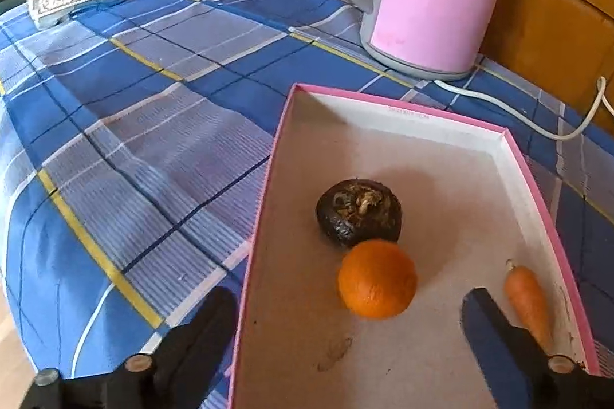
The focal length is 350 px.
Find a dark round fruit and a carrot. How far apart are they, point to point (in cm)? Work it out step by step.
Dark round fruit: pixel (355, 211), depth ≈ 18.9 cm
Carrot: pixel (524, 293), depth ≈ 18.6 cm
Gap across the image ≈ 11.3 cm
Depth gap = 18.9 - 18.6 = 0.3 cm
Distance = √(gap across the image² + depth gap²) = √(11.3² + 0.3²) = 11.3 cm
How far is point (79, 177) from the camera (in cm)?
18.8
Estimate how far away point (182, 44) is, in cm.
33.6
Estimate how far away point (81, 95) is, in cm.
24.6
